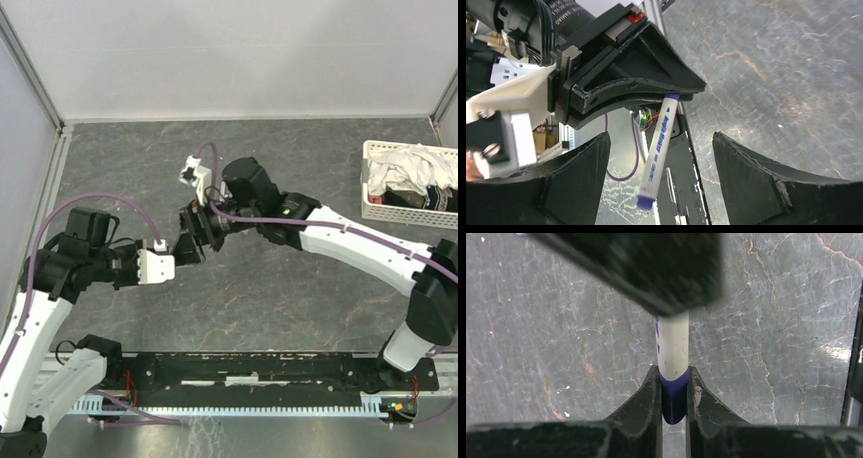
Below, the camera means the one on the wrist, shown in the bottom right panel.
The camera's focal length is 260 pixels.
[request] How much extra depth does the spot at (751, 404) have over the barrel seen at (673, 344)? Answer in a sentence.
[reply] Along the optical axis, the spot at (751, 404) is offset behind the barrel seen at (673, 344) by 0.217 m.
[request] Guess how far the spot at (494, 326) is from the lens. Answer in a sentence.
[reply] In this image, the depth of the spot at (494, 326) is roughly 0.475 m.
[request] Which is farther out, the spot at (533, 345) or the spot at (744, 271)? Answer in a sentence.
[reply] For the spot at (533, 345) versus the spot at (744, 271), the deeper object is the spot at (533, 345).
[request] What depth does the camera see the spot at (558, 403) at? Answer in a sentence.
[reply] The photo places the spot at (558, 403) at a depth of 0.443 m.
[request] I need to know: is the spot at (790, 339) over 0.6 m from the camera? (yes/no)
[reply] No.
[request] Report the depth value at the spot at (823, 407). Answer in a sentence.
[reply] Relative to the camera, the spot at (823, 407) sits at a depth of 0.280 m.
